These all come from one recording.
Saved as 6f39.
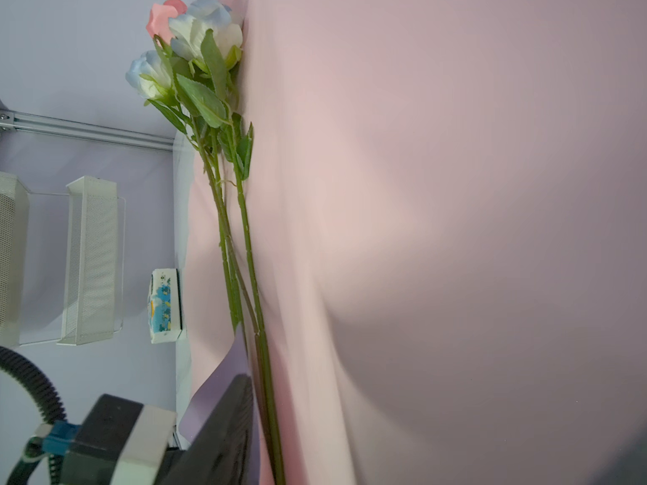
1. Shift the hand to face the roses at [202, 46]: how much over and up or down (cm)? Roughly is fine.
Roughly 8 cm left and 11 cm up.
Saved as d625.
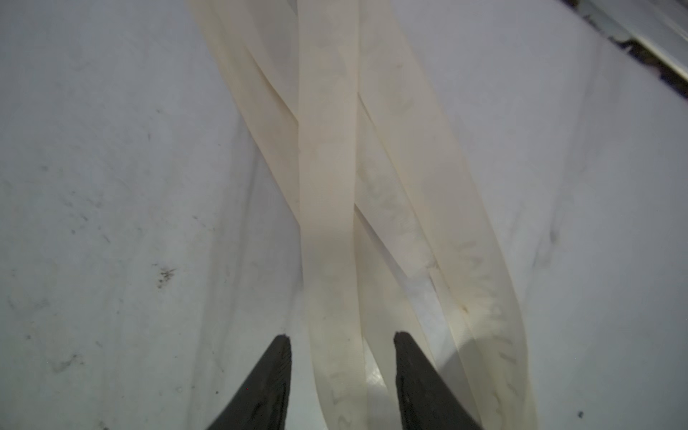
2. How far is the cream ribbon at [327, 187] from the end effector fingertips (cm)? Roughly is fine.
Around 6 cm to the cream ribbon at [327, 187].
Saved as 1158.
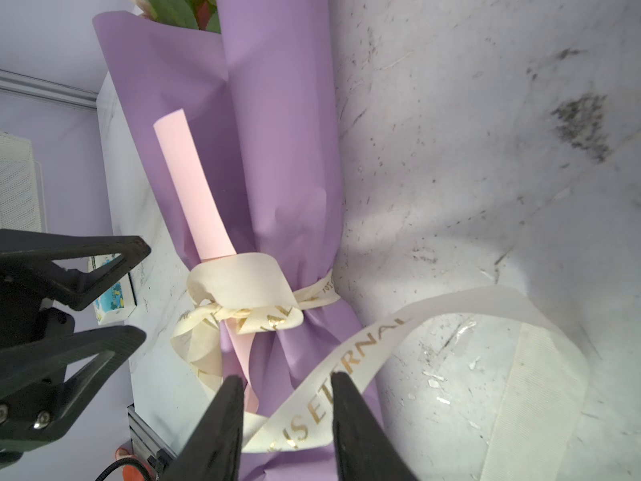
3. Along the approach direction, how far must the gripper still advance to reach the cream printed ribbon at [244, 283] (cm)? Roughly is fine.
About 5 cm along the axis.
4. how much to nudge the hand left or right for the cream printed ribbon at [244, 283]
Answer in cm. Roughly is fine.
I'd say 2 cm left.
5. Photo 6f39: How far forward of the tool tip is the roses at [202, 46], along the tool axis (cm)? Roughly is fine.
Estimated 23 cm.
